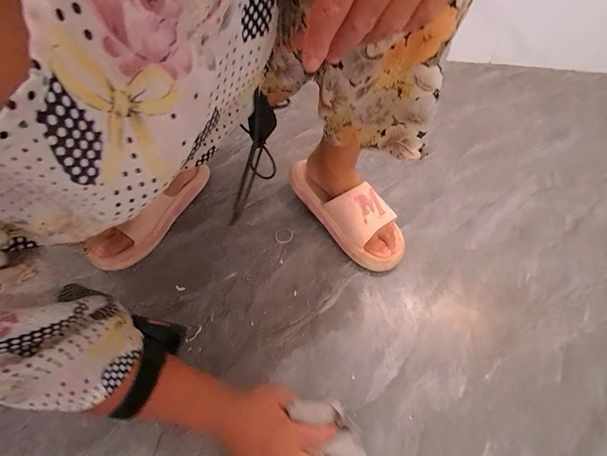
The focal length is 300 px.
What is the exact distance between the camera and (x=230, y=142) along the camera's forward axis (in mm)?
702

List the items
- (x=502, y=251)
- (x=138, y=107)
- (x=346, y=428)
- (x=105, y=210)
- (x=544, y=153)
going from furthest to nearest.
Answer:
(x=544, y=153) > (x=502, y=251) > (x=346, y=428) > (x=105, y=210) > (x=138, y=107)

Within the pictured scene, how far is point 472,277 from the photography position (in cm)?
47.9

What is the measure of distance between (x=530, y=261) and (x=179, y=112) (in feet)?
1.866

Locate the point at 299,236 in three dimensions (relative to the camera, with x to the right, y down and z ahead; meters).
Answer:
(-0.006, 0.016, 0.540)

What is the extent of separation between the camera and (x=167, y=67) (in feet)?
0.503

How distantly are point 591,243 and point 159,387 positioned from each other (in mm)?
702

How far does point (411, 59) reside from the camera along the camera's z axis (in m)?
0.242

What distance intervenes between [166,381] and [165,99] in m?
0.280

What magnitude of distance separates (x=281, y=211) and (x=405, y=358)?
0.331 m

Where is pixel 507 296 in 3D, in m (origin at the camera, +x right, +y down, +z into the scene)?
(0.326, 0.109, 0.461)

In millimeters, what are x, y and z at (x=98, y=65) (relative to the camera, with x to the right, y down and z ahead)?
(-95, -76, 143)

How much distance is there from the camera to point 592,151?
67.9 cm

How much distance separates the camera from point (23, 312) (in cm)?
22.4

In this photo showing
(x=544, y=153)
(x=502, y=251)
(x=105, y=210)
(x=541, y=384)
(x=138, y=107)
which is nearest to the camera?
(x=138, y=107)

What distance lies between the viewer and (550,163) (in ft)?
2.085

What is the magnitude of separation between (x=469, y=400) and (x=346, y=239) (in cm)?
28.1

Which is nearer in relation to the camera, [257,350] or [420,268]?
[257,350]

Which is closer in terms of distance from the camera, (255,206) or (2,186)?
(2,186)

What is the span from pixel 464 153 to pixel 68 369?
2.501 ft

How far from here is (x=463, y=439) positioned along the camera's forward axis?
0.353 meters

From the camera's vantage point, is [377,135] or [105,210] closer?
[105,210]

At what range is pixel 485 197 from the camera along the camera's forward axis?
58.5 cm
